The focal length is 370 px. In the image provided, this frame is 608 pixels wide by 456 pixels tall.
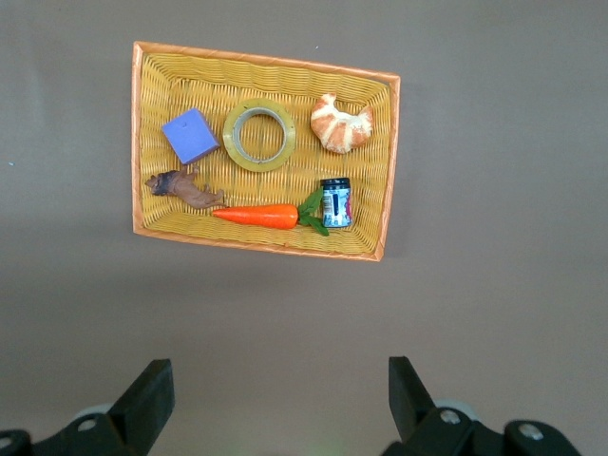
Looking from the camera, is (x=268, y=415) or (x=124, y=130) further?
(x=268, y=415)

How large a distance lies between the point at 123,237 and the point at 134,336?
18.1 centimetres

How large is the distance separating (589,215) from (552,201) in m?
0.073

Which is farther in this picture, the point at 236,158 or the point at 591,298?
the point at 591,298

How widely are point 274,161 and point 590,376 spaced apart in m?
0.713

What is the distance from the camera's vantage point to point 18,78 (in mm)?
592

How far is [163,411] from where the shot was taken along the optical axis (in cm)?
14.1

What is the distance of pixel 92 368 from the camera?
2.190 ft

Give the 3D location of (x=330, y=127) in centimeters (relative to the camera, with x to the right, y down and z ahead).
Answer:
(3.7, -15.7, 56.9)

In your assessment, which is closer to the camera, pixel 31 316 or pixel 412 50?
pixel 412 50

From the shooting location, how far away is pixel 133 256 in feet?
2.097

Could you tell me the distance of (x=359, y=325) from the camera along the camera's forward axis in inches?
26.24

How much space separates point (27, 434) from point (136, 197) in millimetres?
498

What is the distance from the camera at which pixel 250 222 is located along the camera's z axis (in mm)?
610

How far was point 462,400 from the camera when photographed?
2.275 feet

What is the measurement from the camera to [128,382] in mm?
673

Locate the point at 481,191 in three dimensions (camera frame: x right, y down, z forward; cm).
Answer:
(30.4, -6.6, 63.4)

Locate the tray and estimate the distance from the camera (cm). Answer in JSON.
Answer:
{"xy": [267, 80], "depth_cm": 57.0}
